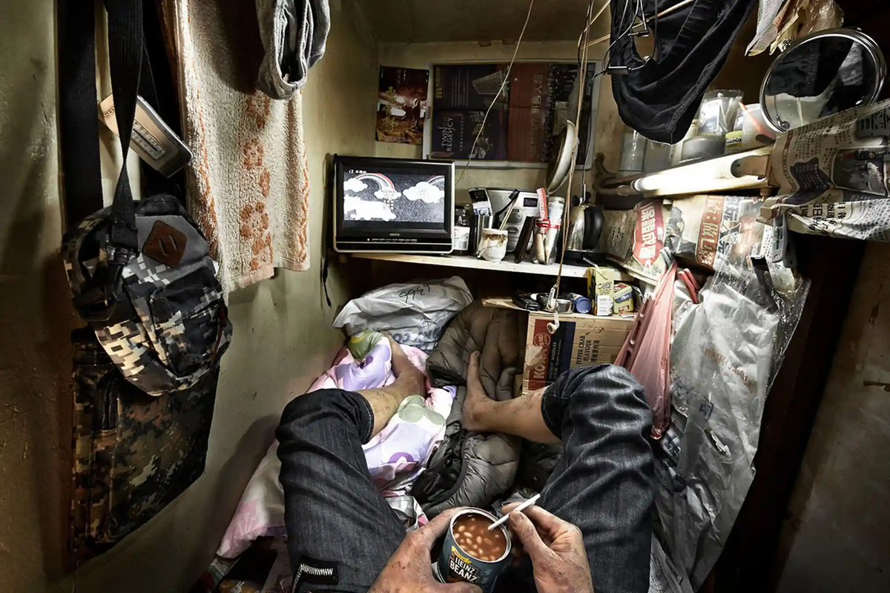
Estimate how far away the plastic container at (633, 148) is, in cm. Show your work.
Opposite edges: (633, 129), (626, 175)
True size: about 19.3 cm
Size in pixels = sqrt((633 - 626)^2 + (175 - 129)^2) = 47 px
Focal length: about 390 px
Depth = focal length * true size / size in pixels = 390 * 19.3 / 47 = 160.1 cm
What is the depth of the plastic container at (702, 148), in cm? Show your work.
Opposite edges: (681, 150), (725, 143)
True size: about 11.8 cm
Size in pixels = sqrt((725 - 681)^2 + (150 - 143)^2) = 45 px
Depth = focal length * true size / size in pixels = 390 * 11.8 / 45 = 102.3 cm
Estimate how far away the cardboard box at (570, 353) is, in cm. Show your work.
Opposite edges: (526, 328), (631, 328)
True size: about 36.4 cm
Size in pixels = 631 - 526 = 105 px
Depth = focal length * true size / size in pixels = 390 * 36.4 / 105 = 135.2 cm
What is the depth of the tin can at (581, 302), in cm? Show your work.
Opposite edges: (567, 294), (590, 312)
True size: about 10.3 cm
Size in pixels = sqrt((590 - 567)^2 + (312 - 294)^2) = 29 px
Depth = focal length * true size / size in pixels = 390 * 10.3 / 29 = 138.5 cm
